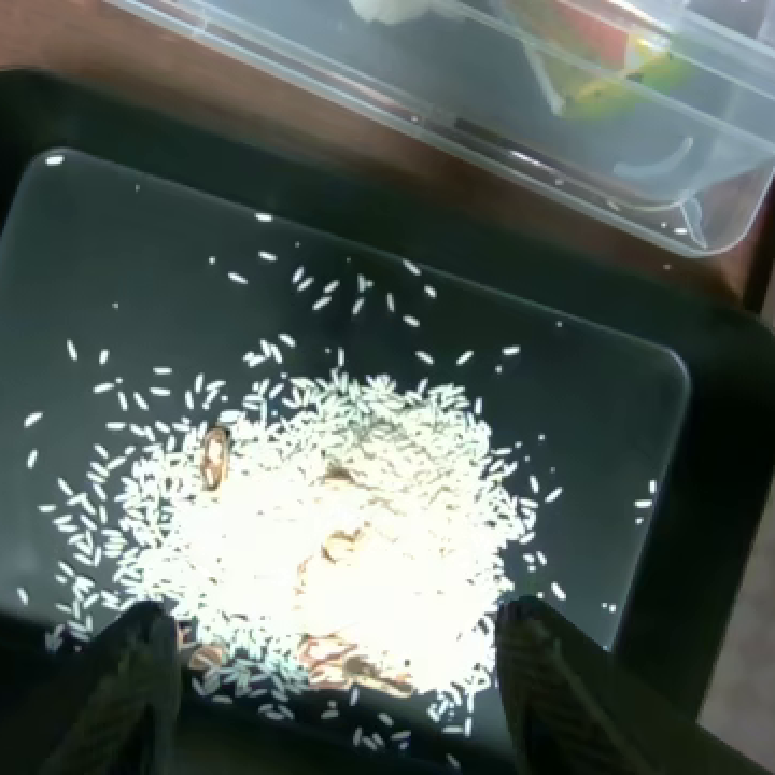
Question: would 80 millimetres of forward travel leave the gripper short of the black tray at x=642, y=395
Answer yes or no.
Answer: yes

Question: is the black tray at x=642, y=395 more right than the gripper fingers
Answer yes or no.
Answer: yes

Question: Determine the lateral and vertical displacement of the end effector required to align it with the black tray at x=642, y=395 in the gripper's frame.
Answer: right by 113 millimetres and down by 40 millimetres

